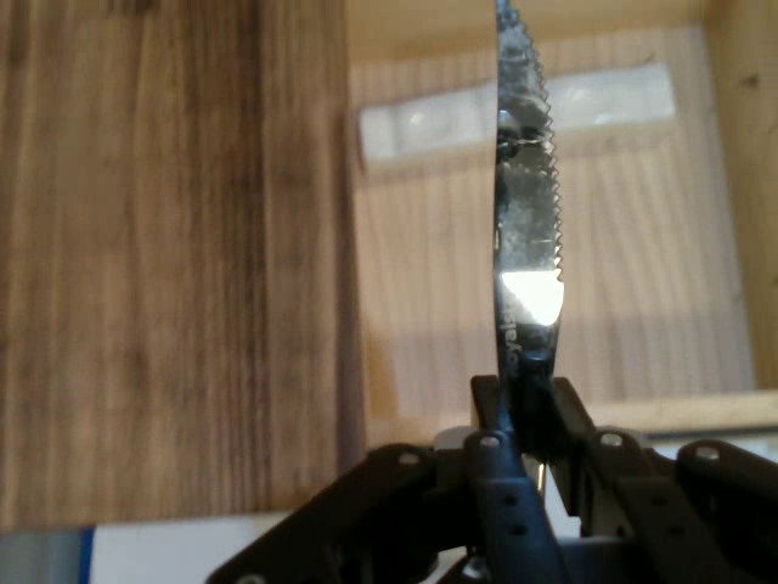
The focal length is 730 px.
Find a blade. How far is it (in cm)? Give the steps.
Pixel: (528, 262)
Opposite edges: (495, 212), (558, 211)
Span in pixels = sqrt((558 - 495)**2 + (212 - 211)**2) = 63 px
True span ~ 1.4 cm
Distance from the camera = focal length * true span / span in pixels = 730 * 1.4 / 63 = 16.2 cm
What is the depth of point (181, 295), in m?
0.410
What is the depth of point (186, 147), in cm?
43.0
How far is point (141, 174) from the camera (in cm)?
43.1
